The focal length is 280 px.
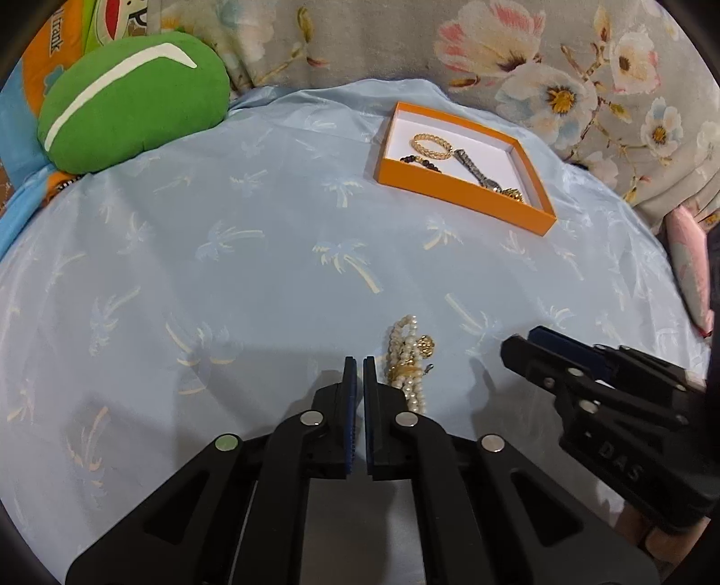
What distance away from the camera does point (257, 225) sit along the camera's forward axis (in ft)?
0.635

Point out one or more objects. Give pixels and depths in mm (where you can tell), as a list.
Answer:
- orange box (464, 198): 258 mm
- blue palm-print cloth (225, 270): 161 mm
- small gold charm (425, 345): 149 mm
- pearl bracelet (407, 359)

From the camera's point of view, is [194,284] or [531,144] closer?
[194,284]

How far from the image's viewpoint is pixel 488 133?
357mm

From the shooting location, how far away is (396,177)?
0.256 metres

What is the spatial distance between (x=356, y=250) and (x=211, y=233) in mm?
108

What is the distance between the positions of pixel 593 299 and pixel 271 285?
0.305 m

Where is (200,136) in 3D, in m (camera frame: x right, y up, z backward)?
(-0.210, 0.205, -0.276)

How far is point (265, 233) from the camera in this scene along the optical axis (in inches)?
7.43

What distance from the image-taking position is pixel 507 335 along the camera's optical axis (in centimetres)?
16.6

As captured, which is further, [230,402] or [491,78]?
[491,78]

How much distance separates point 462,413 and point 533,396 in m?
0.055

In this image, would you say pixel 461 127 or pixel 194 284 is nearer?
pixel 194 284

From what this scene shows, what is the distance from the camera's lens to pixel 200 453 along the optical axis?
0.190 ft

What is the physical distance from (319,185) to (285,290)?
127mm

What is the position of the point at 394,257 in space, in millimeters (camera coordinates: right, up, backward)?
(24, 25, -195)

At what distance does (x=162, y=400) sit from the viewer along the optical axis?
10.3 centimetres

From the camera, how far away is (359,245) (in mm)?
197
